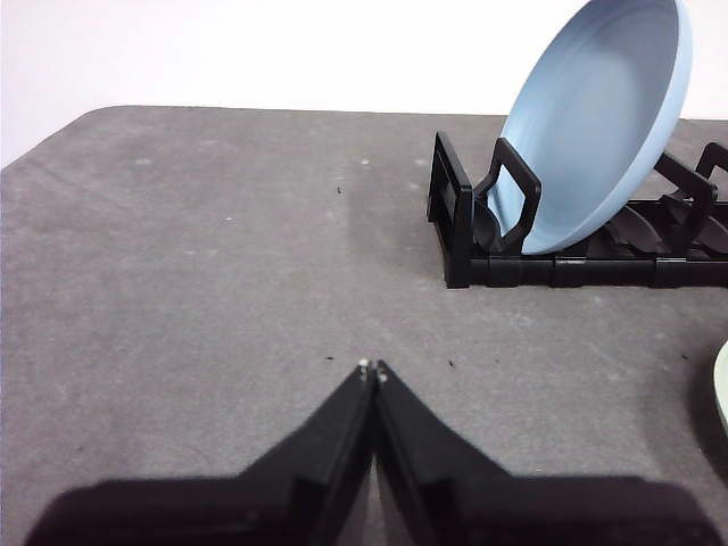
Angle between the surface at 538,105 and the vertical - 20°
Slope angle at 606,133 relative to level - 70°
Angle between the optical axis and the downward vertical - 56°
